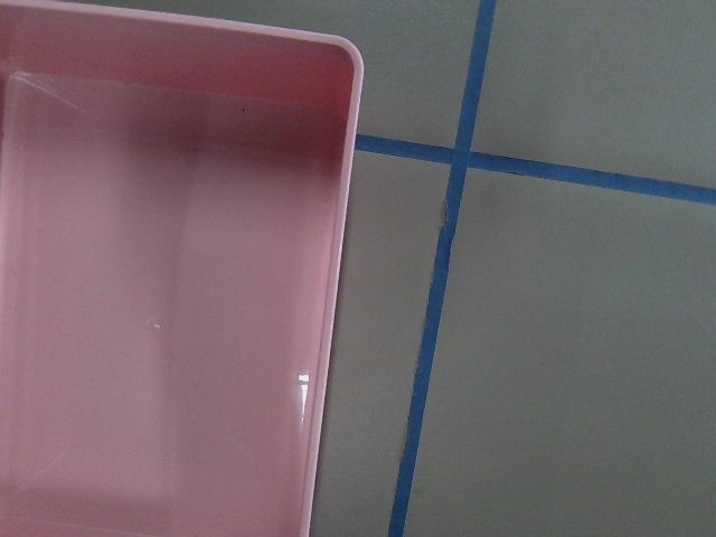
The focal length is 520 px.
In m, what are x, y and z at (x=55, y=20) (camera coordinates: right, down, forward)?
(-0.146, -0.118, 0.247)

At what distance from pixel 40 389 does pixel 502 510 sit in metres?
0.327

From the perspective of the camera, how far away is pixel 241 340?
1.135 feet

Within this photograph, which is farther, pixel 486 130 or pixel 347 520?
pixel 347 520

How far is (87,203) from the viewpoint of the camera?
1.113 feet

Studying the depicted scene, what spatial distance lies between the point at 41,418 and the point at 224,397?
0.127m

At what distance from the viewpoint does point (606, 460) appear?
352mm

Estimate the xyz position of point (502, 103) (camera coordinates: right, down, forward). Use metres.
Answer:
(0.092, -0.105, 0.331)

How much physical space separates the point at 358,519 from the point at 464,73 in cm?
30.7

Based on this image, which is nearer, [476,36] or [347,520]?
[476,36]

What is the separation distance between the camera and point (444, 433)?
0.352m

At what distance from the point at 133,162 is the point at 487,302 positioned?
0.249m

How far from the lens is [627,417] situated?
349mm

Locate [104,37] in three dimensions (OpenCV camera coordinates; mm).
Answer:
(-130, -117, 263)

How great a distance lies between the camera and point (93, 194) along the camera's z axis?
33.9 centimetres

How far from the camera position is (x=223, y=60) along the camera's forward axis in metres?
0.273

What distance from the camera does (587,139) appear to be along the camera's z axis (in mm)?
333

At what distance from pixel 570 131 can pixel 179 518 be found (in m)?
0.370

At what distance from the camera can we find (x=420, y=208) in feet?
1.109

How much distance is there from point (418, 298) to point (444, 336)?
3.1cm
